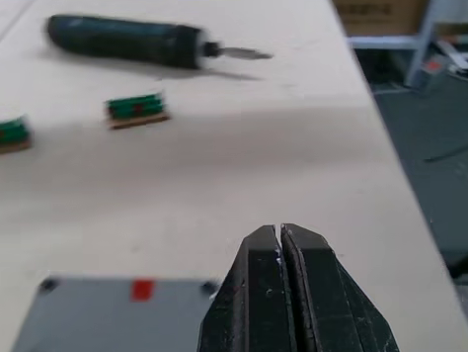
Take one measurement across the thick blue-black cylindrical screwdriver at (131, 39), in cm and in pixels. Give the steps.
Real size: about 22.4 cm
Endpoints: (47, 29), (270, 57)
Apparent size = sqrt((270 - 47)^2 + (57 - 29)^2) = 225 px
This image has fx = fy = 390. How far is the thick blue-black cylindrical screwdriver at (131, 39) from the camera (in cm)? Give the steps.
Distance = focal length * real size / apparent size = 390 * 22.4 / 225 = 38.8 cm
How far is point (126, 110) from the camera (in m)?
0.316
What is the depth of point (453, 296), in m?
0.219
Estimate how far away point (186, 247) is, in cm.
23.7
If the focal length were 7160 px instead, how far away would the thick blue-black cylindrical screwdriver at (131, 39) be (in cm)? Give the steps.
Distance = focal length * real size / apparent size = 7160 * 22.4 / 225 = 712.8 cm
